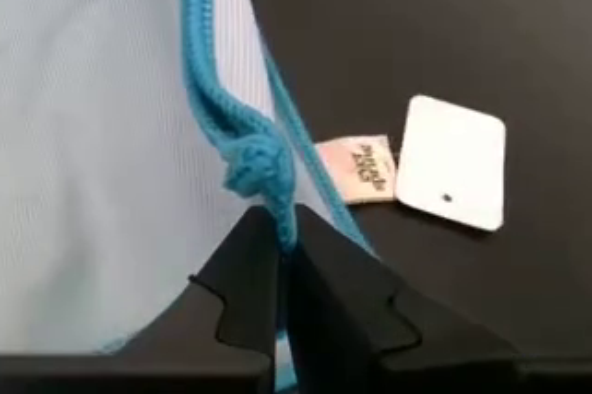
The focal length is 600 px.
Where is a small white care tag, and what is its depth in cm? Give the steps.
Pixel: (456, 137)
Edge pixels: (400, 152), (503, 172)
Size in the image = sqrt((503 - 400)**2 + (172 - 152)**2) = 105 px
True size ~ 3.6 cm
Depth = focal length * true size / size in the image = 600 * 3.6 / 105 = 20.6 cm
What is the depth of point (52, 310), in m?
0.152
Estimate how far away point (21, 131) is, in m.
0.180
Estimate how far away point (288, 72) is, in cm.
22.6
